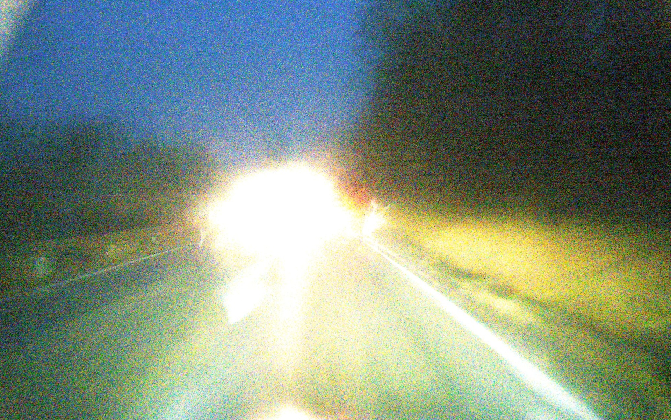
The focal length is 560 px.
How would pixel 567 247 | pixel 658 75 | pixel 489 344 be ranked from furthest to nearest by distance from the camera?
pixel 658 75 → pixel 567 247 → pixel 489 344

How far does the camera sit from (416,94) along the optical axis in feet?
94.3

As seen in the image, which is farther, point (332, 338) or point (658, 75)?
point (658, 75)

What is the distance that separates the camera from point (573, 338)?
5.96 meters

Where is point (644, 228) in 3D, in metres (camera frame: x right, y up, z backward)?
(5.32, -0.36, -9.90)

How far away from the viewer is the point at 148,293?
9799mm

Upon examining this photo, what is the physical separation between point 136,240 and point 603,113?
15724 mm

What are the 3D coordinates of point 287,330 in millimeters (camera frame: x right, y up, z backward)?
(-659, -1465, -6992)

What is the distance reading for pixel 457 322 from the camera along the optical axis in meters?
7.65

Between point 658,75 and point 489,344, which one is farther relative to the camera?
point 658,75

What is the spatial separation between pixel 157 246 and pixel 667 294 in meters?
15.6

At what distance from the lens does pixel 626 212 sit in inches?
442

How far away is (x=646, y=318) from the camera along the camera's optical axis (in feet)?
22.1

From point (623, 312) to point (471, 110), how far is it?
18018mm

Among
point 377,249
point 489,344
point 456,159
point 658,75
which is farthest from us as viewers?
point 456,159

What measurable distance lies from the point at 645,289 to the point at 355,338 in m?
3.94

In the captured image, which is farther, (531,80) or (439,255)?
(531,80)

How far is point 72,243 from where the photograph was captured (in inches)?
515

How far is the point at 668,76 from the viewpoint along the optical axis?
12.8 meters

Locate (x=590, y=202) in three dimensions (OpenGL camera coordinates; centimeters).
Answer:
(578, 8, -1306)

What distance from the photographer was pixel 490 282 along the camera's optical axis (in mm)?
10524

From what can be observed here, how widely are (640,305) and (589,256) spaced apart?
2.85 m

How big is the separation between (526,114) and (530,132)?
0.61 m
